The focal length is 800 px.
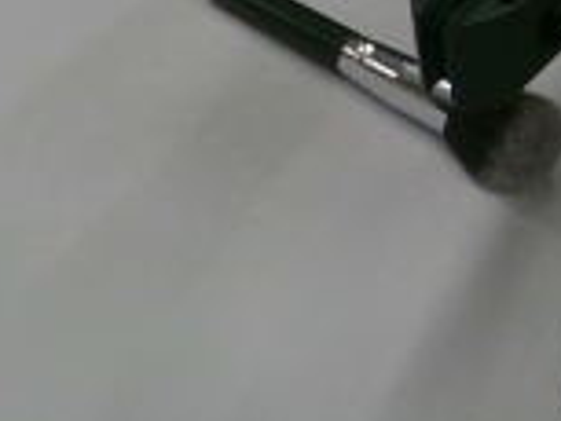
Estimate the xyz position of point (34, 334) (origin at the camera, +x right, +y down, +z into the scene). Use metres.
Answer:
(-0.069, 0.035, 0.216)

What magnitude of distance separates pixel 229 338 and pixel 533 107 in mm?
139

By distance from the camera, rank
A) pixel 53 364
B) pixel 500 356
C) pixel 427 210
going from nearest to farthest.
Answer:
pixel 53 364 < pixel 500 356 < pixel 427 210

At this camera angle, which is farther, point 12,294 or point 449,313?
point 449,313

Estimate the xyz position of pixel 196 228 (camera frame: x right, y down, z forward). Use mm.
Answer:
(-28, 6, 258)

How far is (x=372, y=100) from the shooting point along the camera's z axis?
0.326 m

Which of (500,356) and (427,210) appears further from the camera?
(427,210)

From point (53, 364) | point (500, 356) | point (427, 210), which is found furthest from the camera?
point (427, 210)

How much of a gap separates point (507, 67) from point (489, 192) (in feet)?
0.453

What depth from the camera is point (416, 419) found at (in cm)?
22.3

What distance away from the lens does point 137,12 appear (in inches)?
13.61

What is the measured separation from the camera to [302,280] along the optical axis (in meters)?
0.251

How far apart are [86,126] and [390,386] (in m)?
0.140

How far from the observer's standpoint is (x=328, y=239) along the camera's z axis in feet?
0.872

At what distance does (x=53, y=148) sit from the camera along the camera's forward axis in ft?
0.896

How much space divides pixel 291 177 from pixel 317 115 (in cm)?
3.9

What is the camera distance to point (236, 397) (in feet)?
0.708

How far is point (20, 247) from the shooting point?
238 mm

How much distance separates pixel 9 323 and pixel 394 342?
0.367 ft

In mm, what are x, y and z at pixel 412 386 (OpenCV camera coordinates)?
(35, 49, 231)

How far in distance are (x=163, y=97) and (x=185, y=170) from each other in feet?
0.141

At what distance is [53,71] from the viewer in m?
0.306
